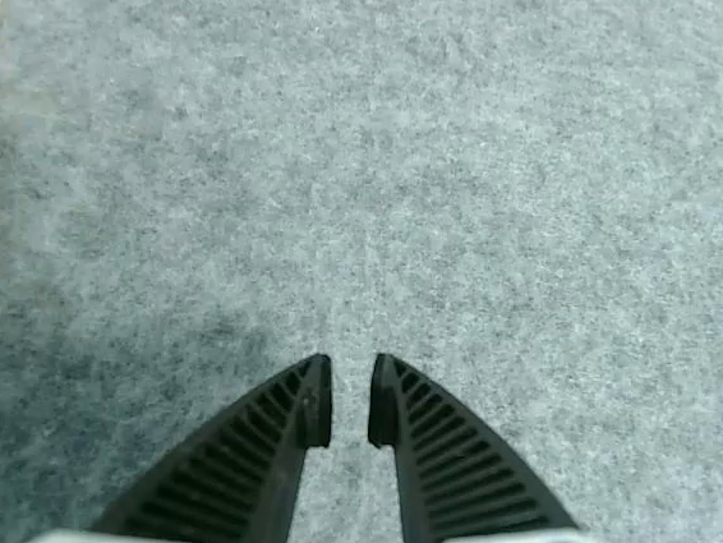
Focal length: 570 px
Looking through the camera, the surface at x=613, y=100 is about 0.23 m away.
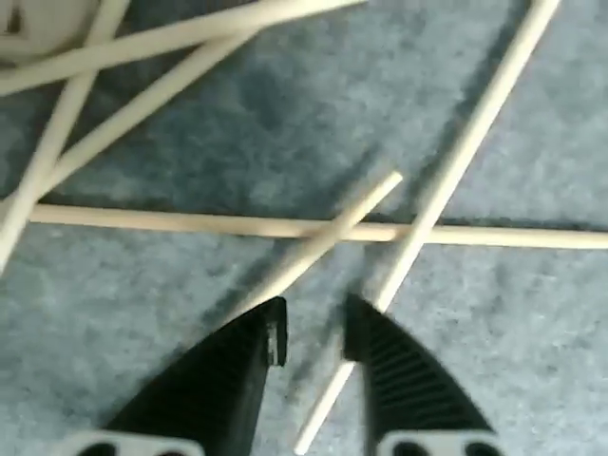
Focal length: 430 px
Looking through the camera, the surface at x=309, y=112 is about 0.12 m away.
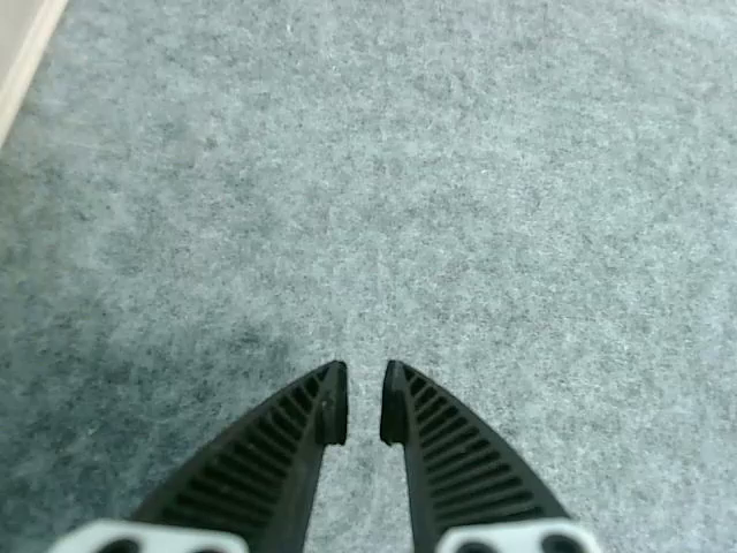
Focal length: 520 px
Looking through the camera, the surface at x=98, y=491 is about 0.14 m away.
